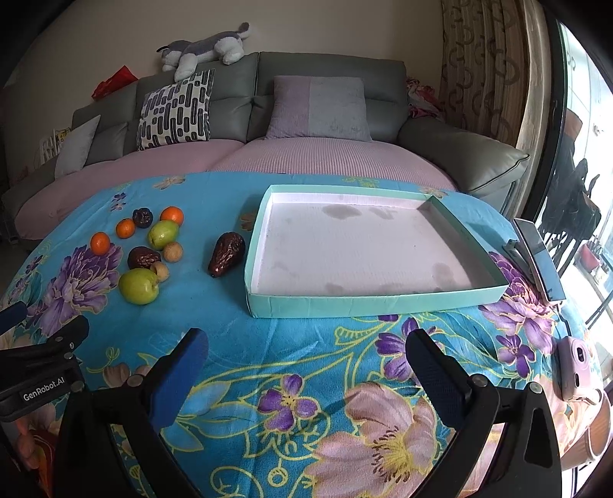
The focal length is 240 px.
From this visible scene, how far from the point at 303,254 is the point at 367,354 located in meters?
0.140

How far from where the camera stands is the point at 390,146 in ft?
2.604

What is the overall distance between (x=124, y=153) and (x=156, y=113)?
1.480 feet

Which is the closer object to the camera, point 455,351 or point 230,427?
point 230,427

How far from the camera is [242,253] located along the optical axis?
0.260 meters

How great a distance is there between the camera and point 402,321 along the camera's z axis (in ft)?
0.674

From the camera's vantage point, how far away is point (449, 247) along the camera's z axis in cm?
29.8

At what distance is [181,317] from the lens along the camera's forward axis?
198 mm

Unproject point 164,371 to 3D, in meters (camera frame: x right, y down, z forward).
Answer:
(-0.051, 0.039, 0.068)

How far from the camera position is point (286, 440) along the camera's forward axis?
0.403 ft

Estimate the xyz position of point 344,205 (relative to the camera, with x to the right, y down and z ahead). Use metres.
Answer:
(0.065, -0.096, 0.376)

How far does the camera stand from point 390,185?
1.542ft

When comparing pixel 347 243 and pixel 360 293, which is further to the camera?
pixel 347 243

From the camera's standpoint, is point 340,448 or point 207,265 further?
point 207,265

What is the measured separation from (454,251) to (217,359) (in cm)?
32.5

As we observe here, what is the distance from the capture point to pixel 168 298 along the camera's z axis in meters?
0.215

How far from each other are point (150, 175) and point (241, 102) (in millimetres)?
656

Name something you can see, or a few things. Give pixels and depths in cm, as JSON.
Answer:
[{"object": "tray", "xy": [364, 303], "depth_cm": 19.5}]
